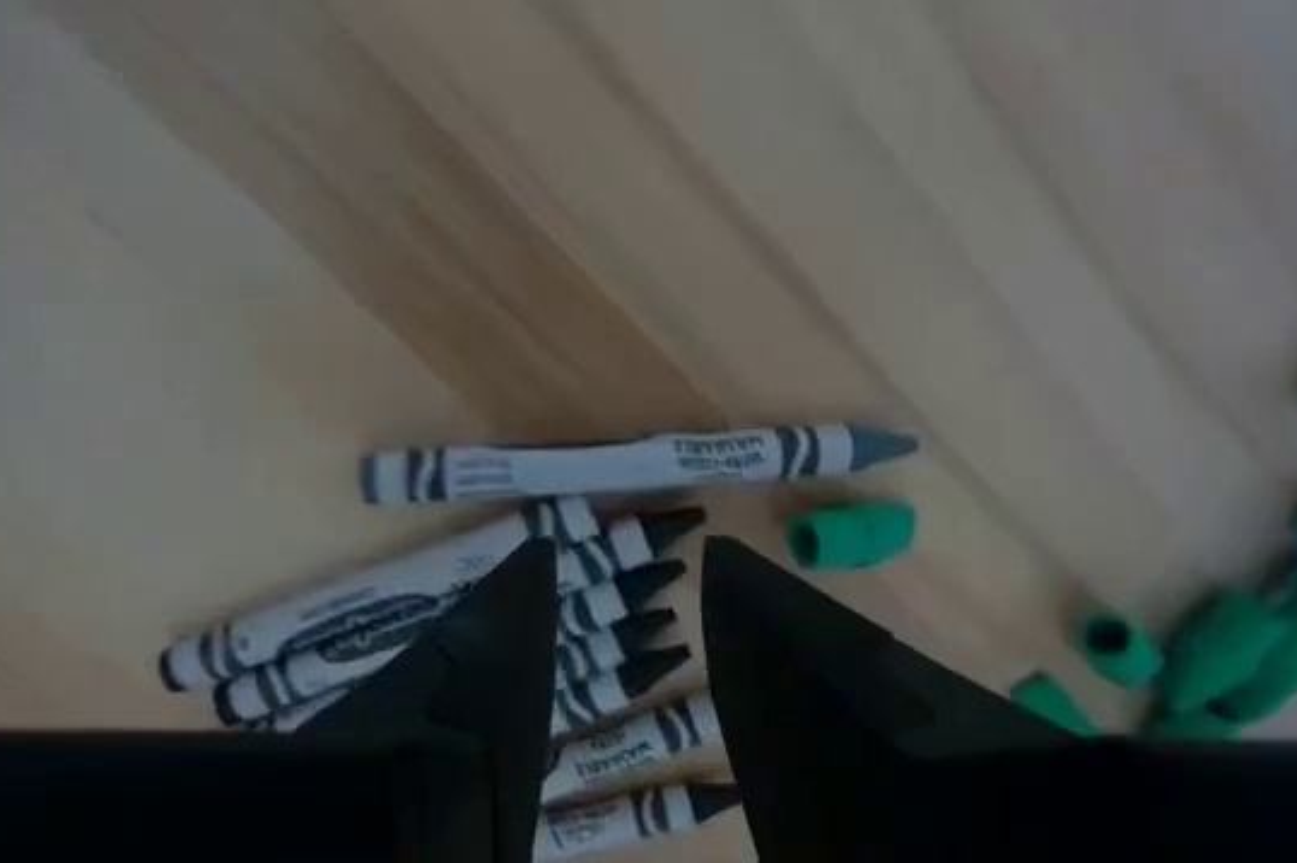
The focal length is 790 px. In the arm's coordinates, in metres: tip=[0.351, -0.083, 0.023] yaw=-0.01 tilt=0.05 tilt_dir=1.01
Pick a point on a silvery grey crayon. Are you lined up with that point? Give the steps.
Silvery grey crayon: pixel (411, 476)
Going straight down, the gripper lands at: (616, 499)
Error right in the image: about -0.034 m
Error up in the image: about 0.005 m
Image right, in the arm's axes = (cos(yaw), sin(yaw)) = (cos(-0.01), sin(-0.01)) = (1.000, -0.010)
Image up, in the arm's axes = (-sin(yaw), cos(yaw)) = (0.010, 1.000)
Move = error right * image right + error up * image up = -0.034 * (1.000, -0.010) + 0.005 * (0.010, 1.000) = (-0.034, 0.005) m
Goal = tip + move = (0.351, -0.083) + (-0.034, 0.005) = (0.317, -0.078) m
Length of the move = sqrt((-0.034)^2 + 0.005^2) = 0.034 m
Lined up (within 0.02 m)? 0.034 >= 0.02, so no
